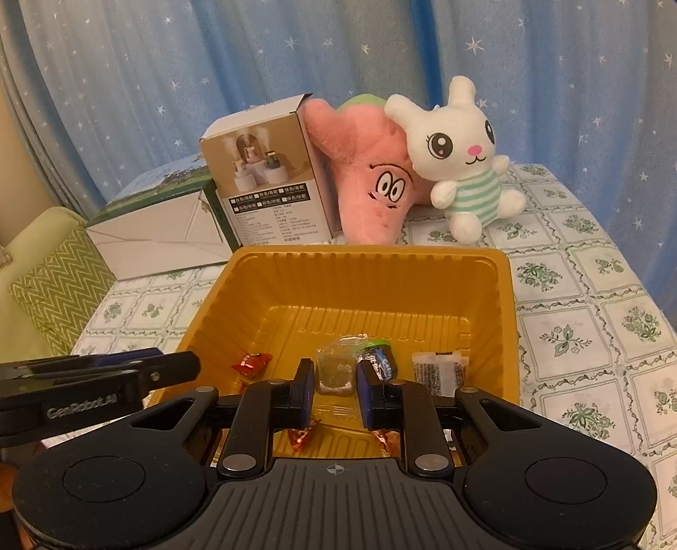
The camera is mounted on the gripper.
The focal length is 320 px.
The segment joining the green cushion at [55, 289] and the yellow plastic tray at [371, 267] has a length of 111.1 centimetres.
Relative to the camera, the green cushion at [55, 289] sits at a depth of 80.1 centimetres.
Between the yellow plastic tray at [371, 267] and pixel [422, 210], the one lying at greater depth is pixel [422, 210].
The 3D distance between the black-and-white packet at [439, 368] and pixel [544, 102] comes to 51.2 centimetres.
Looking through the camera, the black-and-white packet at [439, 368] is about 24.0 centimetres away.
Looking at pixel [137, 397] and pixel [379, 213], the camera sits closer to pixel [137, 397].
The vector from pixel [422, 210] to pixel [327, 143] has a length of 16.2 centimetres.
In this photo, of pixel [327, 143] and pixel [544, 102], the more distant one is pixel [544, 102].
